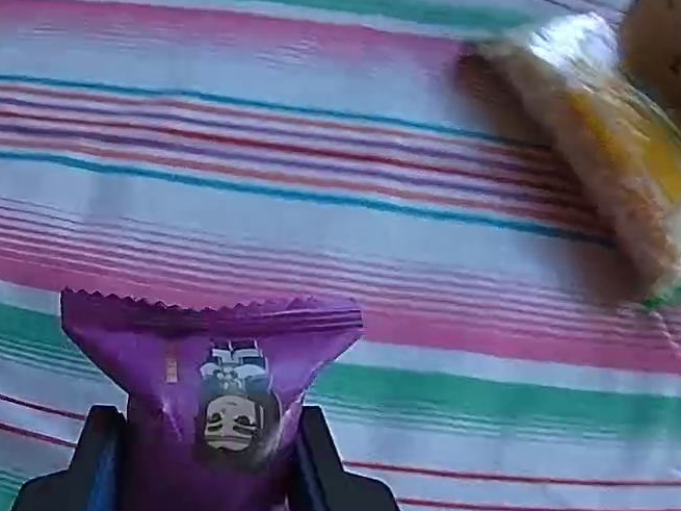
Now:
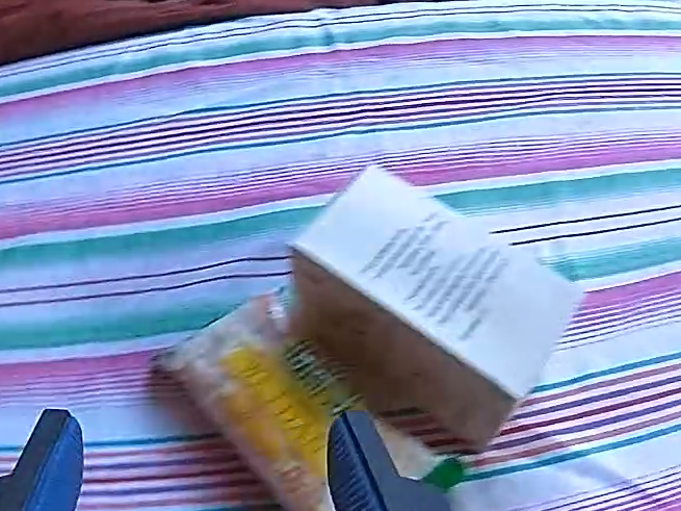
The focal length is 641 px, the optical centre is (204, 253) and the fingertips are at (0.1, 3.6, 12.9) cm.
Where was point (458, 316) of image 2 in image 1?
out of view
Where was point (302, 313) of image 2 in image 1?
[629, 42]
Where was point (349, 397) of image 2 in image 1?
out of view
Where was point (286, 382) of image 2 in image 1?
[627, 97]
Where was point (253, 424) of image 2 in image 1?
[598, 128]
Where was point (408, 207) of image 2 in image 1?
out of view
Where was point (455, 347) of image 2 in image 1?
out of view
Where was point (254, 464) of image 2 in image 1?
[586, 180]
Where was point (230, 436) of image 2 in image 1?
[560, 144]
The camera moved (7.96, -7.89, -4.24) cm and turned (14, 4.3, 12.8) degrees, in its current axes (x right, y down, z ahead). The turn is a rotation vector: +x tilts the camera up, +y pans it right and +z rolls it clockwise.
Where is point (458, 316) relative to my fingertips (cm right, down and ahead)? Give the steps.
Same point in image 1: out of view, so can't triangulate
Depth ≈ 19.7 cm
Right of the camera ≈ 8.3 cm
Down from the camera ≈ 2.1 cm
From the fingertips = (right, down, depth) - fingertips = (8.3, 2.1, 19.7) - (0.1, 3.6, 12.9) = (8.2, -1.5, 6.8) cm
Between the fingers? no
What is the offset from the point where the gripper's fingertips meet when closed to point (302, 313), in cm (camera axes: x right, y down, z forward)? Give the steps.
Same point in image 1: (629, 42)
Lens distortion: too large to triangulate
Depth ≈ 24.4 cm
Right of the camera = (x - centre x) × depth / focal length = (302 - 204) × 24.4 / 641 = 3.7 cm
Down from the camera = (y - centre y) × depth / focal length = (313 - 253) × 24.4 / 641 = 2.3 cm
From the fingertips = (right, down, depth) - fingertips = (3.7, 2.3, 24.4) - (0.1, 3.6, 12.9) = (3.6, -1.3, 11.5) cm
Between the fingers? no
